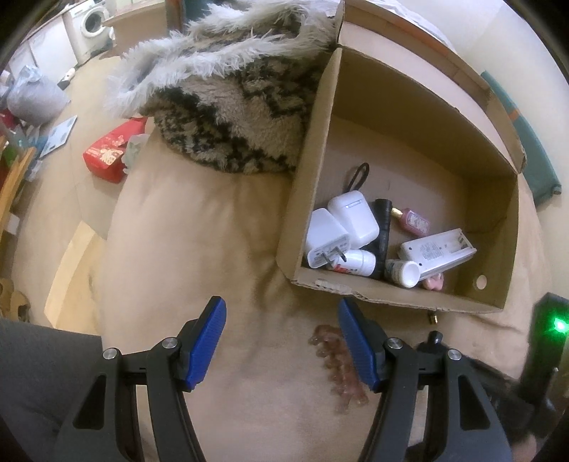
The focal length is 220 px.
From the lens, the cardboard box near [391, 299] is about 13.6 cm away.
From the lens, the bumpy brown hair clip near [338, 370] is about 18.4 cm away.
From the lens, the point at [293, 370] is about 17.8 cm away.
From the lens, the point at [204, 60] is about 15.6 cm away.
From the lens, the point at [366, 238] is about 20.2 cm away.
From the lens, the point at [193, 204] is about 20.7 cm away.
